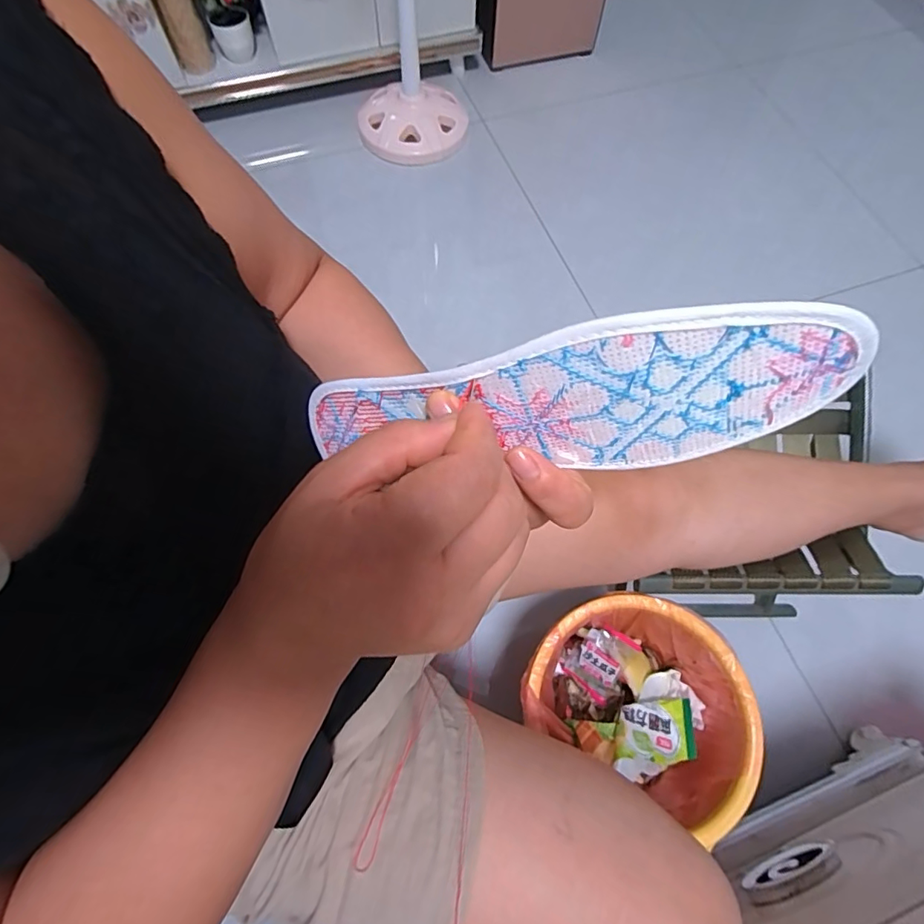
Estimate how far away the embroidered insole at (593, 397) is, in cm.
22.4
